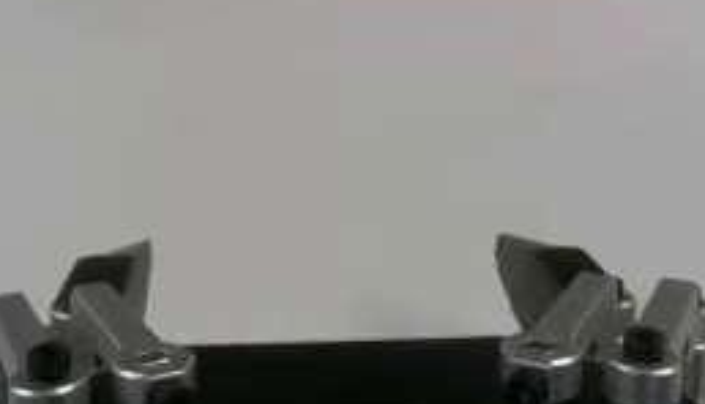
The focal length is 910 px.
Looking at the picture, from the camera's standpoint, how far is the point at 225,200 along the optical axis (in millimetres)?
361

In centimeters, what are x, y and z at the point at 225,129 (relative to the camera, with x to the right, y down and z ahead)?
(-5.6, -3.2, 39.9)

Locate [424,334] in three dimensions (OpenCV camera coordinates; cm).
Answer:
(2.4, 4.4, 30.8)

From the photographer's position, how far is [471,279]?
0.329 metres

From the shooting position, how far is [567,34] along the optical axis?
476mm

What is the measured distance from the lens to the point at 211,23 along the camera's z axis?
0.478m

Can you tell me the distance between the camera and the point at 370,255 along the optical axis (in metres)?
0.338

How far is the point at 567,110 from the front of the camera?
1.373 ft

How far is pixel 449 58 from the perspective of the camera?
0.452 metres

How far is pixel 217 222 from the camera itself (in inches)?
13.78

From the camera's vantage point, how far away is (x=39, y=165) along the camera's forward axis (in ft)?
1.234

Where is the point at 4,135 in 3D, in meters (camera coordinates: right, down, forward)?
(-0.152, -0.029, 0.392)
